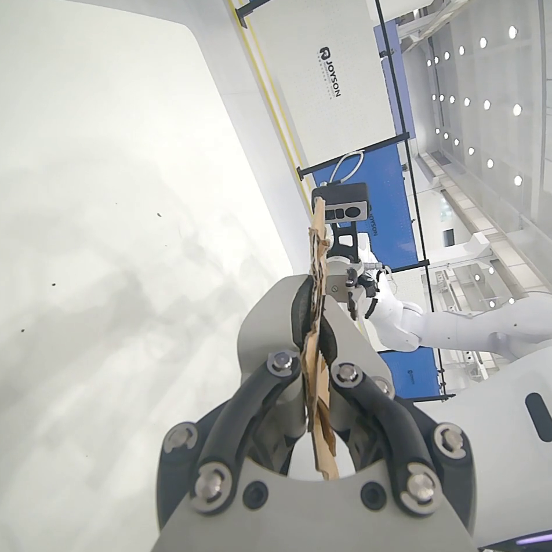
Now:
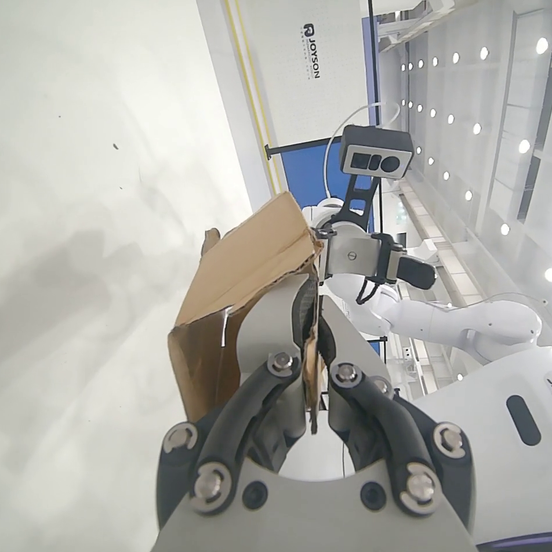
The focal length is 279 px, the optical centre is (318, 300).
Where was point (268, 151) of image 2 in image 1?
[300, 173]
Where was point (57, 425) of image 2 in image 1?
[129, 426]
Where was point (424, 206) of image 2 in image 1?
[470, 198]
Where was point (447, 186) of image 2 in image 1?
[493, 175]
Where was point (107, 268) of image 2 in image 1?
[159, 307]
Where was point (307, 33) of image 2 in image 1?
[323, 56]
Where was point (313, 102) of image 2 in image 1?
[339, 119]
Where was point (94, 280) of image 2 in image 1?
[150, 318]
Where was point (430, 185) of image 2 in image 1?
[474, 175]
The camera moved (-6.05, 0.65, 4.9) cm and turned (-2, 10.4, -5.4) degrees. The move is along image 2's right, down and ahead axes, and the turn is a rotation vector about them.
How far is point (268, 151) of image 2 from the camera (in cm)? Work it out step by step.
Same point in image 1: (300, 173)
Lens distortion: small
With the camera's turn undone = (300, 173) rotated by (2, -10.4, 5.4) degrees = (260, 154)
Disparity in x = 260 − 268 = -8 px, too small to triangulate
Depth by eye ≈ 283.7 cm
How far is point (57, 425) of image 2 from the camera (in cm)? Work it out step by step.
Same point in image 1: (129, 426)
Lens distortion: too large to triangulate
Depth by eye ≈ 20.0 cm
